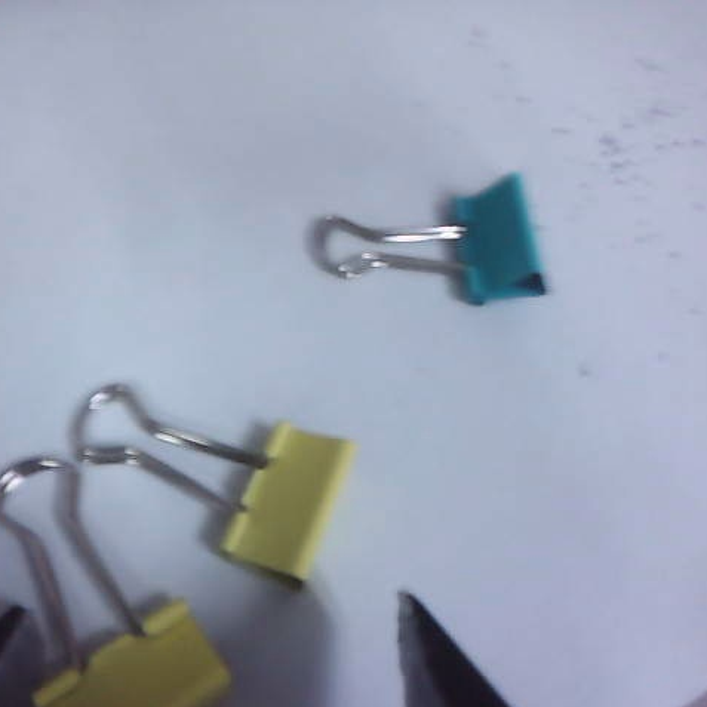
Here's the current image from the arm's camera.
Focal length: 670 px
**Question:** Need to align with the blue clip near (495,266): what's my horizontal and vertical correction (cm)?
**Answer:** 5.0 cm to the right / 3.2 cm up.

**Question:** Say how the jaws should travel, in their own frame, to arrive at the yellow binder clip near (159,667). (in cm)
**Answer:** 0.8 cm to the left / 0.5 cm down / 0.3 cm back.

